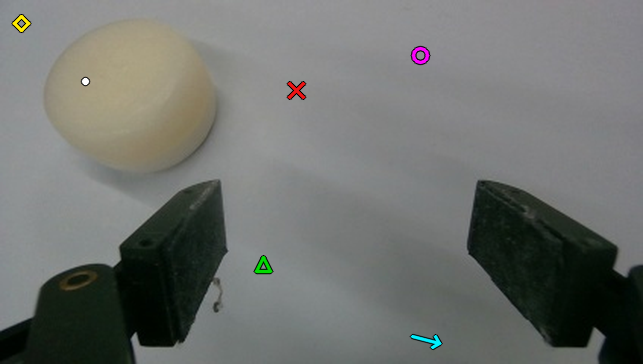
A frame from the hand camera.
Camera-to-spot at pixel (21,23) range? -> 20.4 centimeters.
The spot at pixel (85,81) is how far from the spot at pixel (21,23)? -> 12.8 centimeters.
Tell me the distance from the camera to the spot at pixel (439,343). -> 11.8 centimeters.
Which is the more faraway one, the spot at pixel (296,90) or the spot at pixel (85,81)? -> The spot at pixel (296,90).
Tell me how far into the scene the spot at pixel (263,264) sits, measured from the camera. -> 13.4 centimeters.
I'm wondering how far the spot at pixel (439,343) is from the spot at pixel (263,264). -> 7.2 centimeters.
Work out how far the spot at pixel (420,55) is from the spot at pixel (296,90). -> 6.4 centimeters.
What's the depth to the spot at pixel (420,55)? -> 16.2 centimeters.
